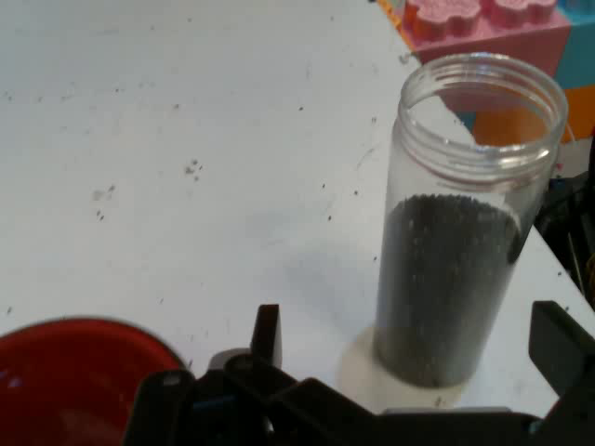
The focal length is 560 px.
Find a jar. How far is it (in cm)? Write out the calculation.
Location: (480, 123)
Edge pixels: (385, 200), (526, 237)
Size in the image = √((526 − 385)² + (237 − 200)²) = 146 px
Physical size ≈ 5.9 cm
Depth = focal length × physical size / size in the image = 560 × 5.9 / 146 = 22.6 cm
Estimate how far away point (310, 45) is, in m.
0.583
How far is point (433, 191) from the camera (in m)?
0.211
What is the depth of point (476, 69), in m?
0.219
